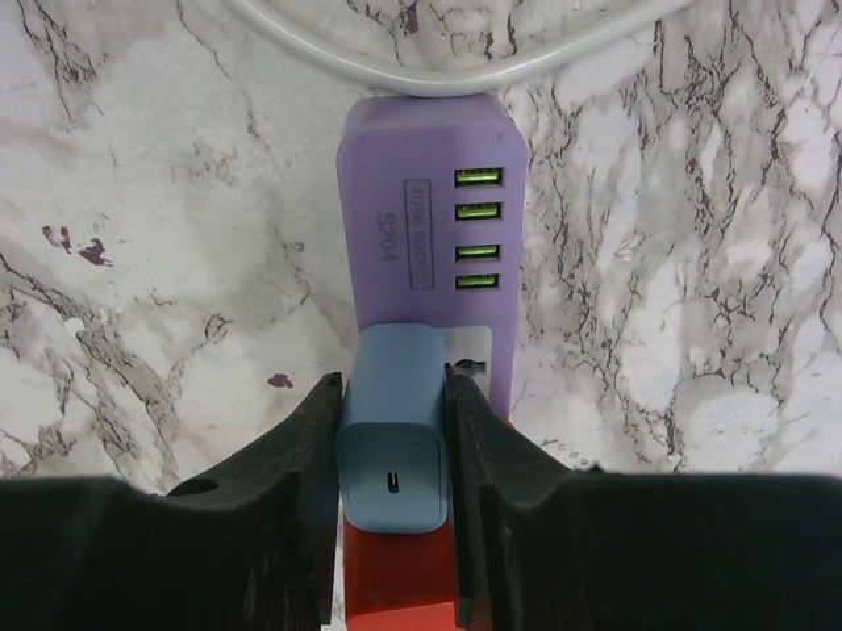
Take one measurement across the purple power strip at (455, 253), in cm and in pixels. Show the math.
Actual size ≈ 4.8 cm
Edge pixels: (347, 247), (519, 257)
Apparent size = √((519 - 347)² + (257 - 247)²) = 172 px
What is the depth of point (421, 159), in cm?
13.0
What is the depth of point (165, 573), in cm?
4.2
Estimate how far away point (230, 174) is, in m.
0.160
